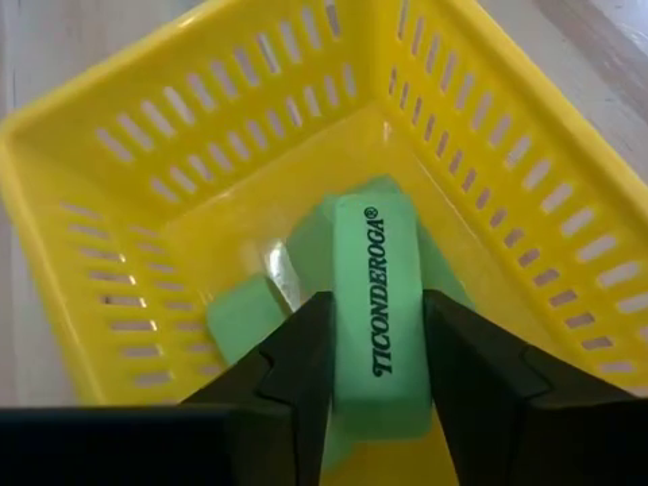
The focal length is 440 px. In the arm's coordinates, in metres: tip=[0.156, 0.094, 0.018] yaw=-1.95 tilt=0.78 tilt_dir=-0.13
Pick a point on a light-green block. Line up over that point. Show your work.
Light-green block: at (377, 331)
Spot straight below the gripper: (385, 314)
Offset right in the image: about 0.000 m
Offset up in the image: about -0.006 m
Image right, in the arm's axes = (cos(yaw), sin(yaw)) = (cos(-1.95), sin(-1.95)) = (-0.370, -0.929)
Image up, in the arm's axes = (-sin(yaw), cos(yaw)) = (0.929, -0.370)
Move = offset right * image right + offset up * image up = 0.000 * (-0.370, -0.929) + (-0.006) * (0.929, -0.370) = (-0.006, 0.002) m
Goal = tip + move = (0.156, 0.094) + (-0.006, 0.002) = (0.150, 0.096) m
Length of the move = sqrt((-0.006)^2 + 0.002^2) = 0.006 m
Lined up already (within 0.02 m)? 0.006 < 0.02, so yes
